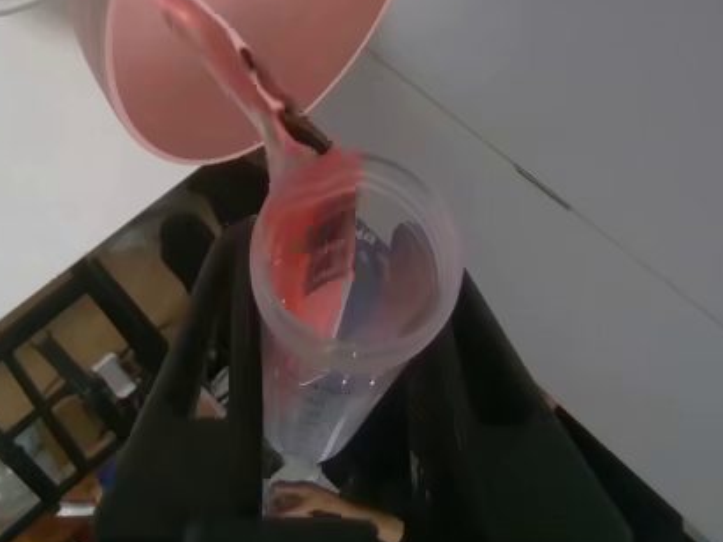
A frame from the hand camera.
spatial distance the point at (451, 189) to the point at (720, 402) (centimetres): 23.5
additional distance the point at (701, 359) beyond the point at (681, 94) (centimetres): 11.6
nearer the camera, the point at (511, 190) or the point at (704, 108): point at (704, 108)
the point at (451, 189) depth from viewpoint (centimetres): 48.3
